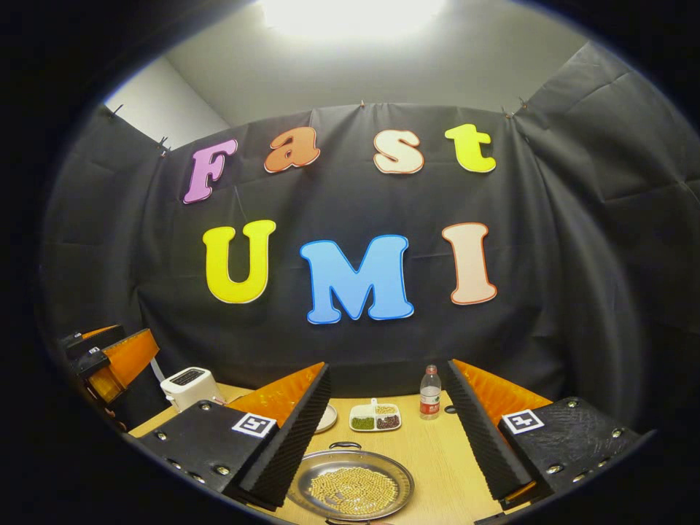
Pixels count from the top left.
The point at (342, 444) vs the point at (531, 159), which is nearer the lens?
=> point at (342, 444)
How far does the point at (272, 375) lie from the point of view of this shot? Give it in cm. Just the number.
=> 75.6
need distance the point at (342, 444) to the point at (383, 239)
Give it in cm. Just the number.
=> 73.2
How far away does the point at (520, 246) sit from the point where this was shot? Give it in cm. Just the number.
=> 70.4
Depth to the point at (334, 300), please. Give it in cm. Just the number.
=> 77.4
